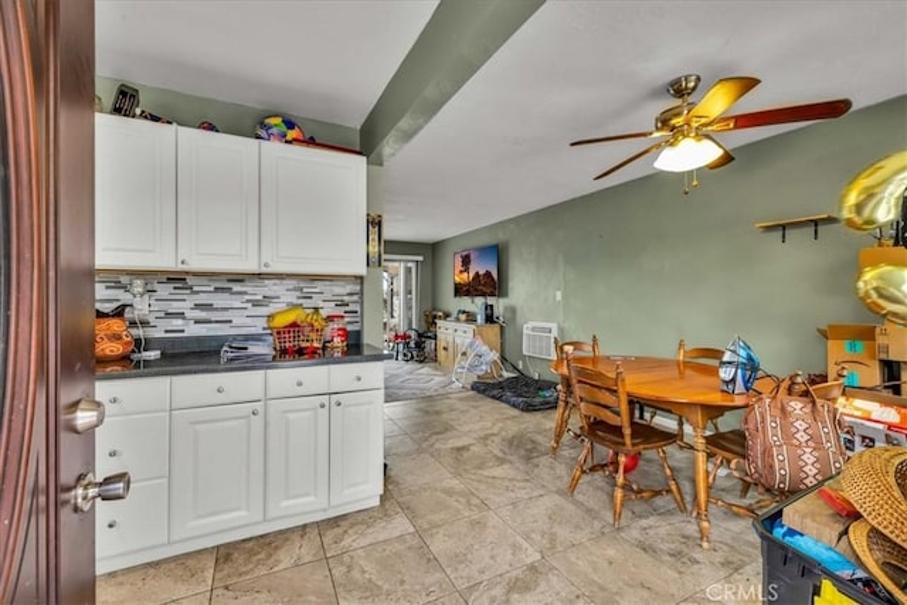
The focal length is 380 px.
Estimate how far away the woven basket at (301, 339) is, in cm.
226.4
